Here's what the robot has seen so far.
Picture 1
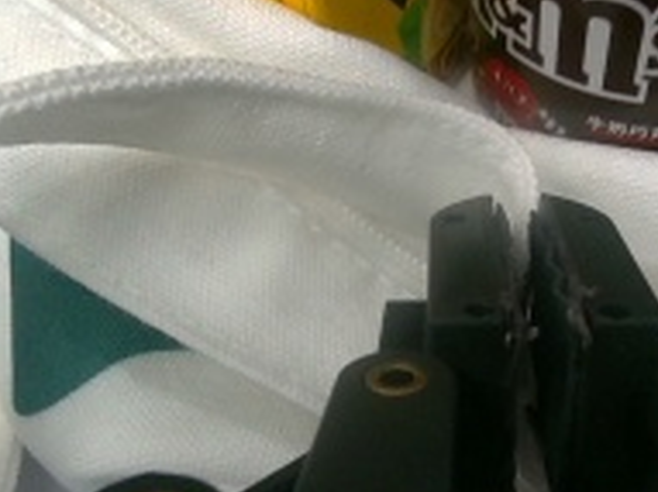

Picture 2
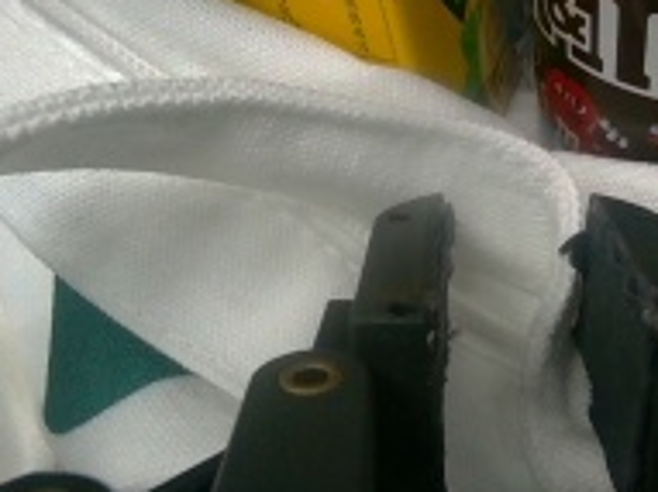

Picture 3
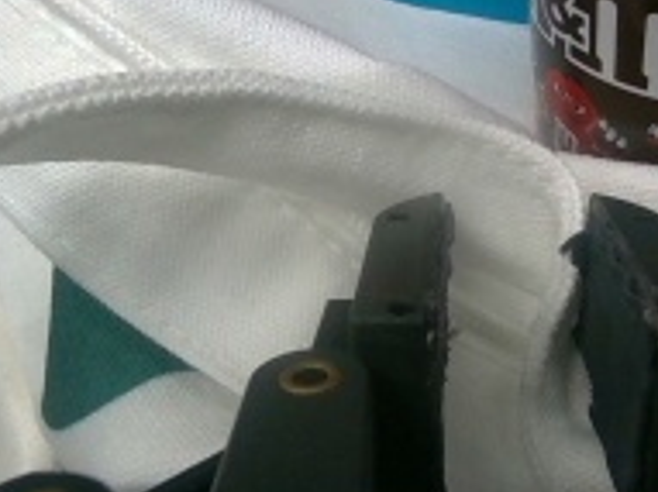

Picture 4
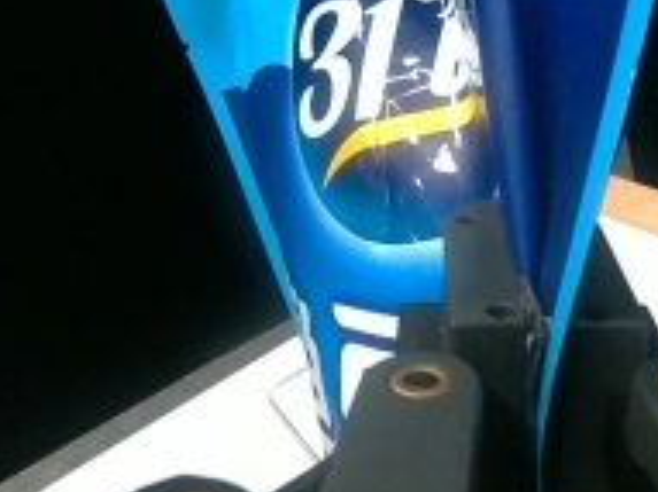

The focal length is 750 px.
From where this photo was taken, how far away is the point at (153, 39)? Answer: about 1.213 m
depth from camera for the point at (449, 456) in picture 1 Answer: about 0.060 m
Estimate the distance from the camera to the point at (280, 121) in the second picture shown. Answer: about 0.087 m
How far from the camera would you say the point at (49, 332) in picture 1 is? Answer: about 0.113 m
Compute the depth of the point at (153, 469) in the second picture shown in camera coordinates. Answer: about 0.104 m
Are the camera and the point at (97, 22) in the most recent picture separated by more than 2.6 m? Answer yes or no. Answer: no
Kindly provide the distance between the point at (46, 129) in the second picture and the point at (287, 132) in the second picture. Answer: about 0.025 m
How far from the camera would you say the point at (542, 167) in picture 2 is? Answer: about 0.091 m
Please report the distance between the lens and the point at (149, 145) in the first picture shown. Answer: about 0.082 m
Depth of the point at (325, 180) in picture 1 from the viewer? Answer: about 0.089 m
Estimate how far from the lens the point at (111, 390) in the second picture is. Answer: about 0.125 m
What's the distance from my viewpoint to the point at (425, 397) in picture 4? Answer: about 0.070 m
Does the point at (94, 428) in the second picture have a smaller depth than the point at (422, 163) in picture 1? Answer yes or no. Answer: no
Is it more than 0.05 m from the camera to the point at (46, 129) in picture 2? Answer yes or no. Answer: yes
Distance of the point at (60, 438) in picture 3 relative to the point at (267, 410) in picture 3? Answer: about 0.057 m
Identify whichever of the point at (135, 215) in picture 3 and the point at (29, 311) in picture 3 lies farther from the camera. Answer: the point at (29, 311) in picture 3
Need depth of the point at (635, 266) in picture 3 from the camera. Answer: about 0.077 m
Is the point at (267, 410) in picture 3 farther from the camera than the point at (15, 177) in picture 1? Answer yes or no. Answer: no
